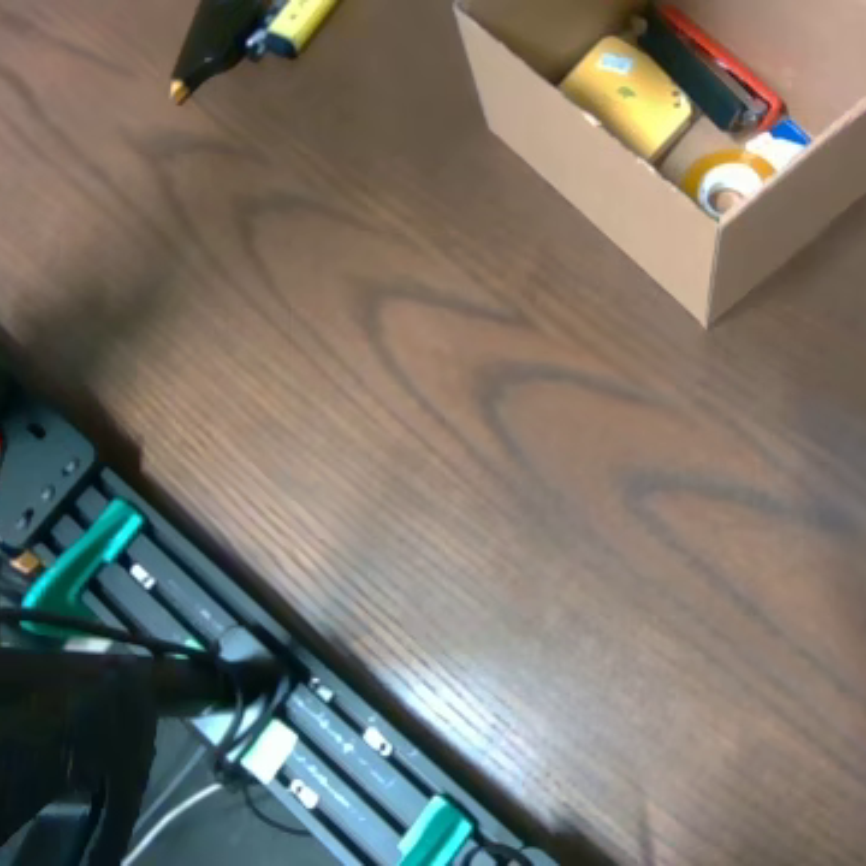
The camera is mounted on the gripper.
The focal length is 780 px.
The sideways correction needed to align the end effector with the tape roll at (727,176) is 0.114 m right.
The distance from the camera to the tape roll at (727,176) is 0.428 m.
